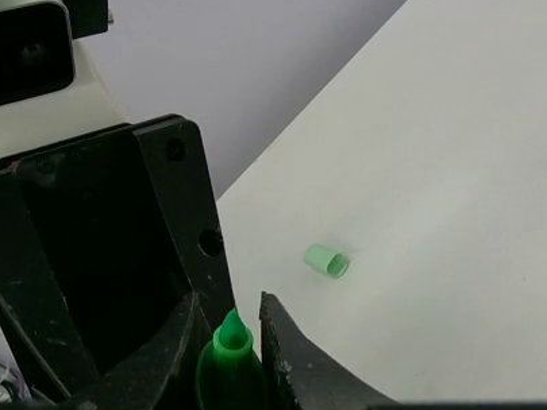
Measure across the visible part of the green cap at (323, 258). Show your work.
Actual size: about 4.5 cm
Endpoints: (305, 250), (347, 269)
Size in the image = sqrt((347 - 305)^2 + (269 - 250)^2) = 46 px
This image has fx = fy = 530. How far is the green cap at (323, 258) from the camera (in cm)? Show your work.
Depth = focal length * actual size / size in the image = 530 * 4.5 / 46 = 51.8 cm
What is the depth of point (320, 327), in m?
0.475
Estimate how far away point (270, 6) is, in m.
0.722
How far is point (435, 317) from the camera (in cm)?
40.3
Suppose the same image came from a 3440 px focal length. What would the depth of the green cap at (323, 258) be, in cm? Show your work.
Depth = focal length * actual size / size in the image = 3440 * 4.5 / 46 = 336.5 cm
